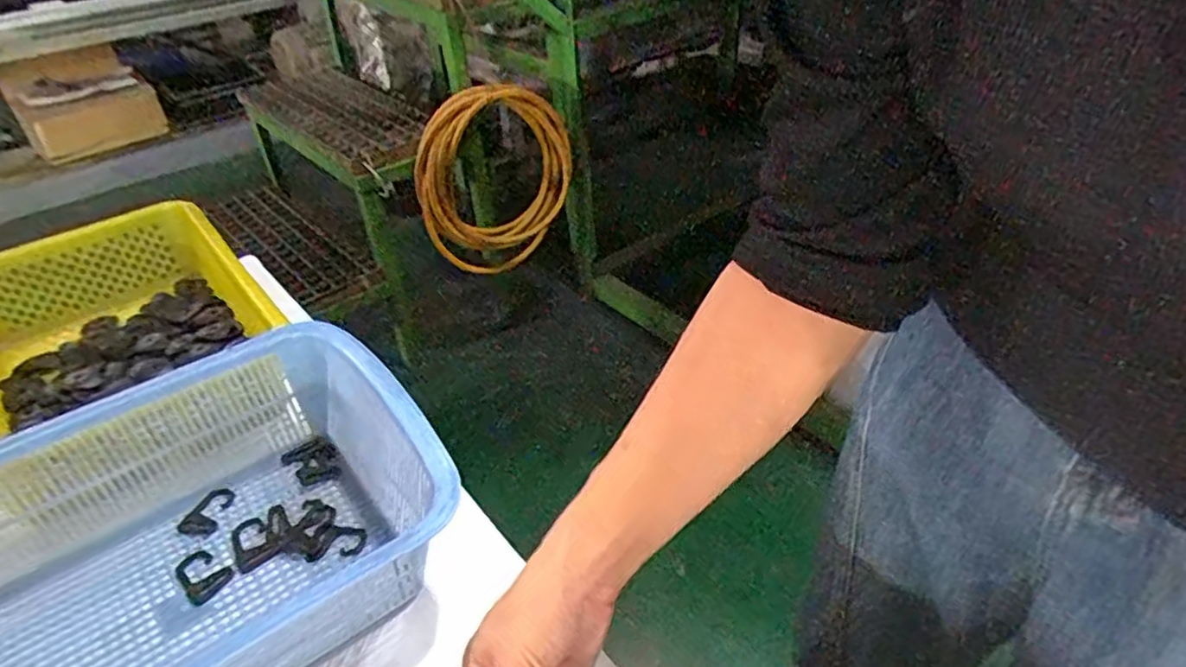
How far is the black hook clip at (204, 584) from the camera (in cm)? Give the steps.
Opposite edges: (190, 603), (229, 565)
Physical size ≈ 3.9 cm
Size in the image = √((229 - 190)² + (603 - 565)²) = 54 px
Focal length ≈ 680 px
Distance from the camera = focal length × physical size / size in the image = 680 × 3.9 / 54 = 49.1 cm
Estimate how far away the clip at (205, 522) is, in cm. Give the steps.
Opposite edges: (187, 536), (233, 491)
Physical size ≈ 5.0 cm
Size in the image = √((233 - 187)² + (536 - 491)²) = 64 px
Distance from the camera = focal length × physical size / size in the image = 680 × 5.0 / 64 = 53.1 cm
